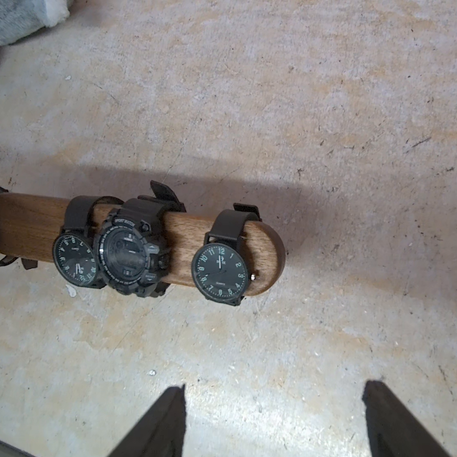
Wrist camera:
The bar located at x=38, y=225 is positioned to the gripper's left.
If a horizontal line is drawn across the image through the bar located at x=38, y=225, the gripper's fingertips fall below it.
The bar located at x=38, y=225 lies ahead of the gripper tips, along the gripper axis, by 14.3 centimetres.
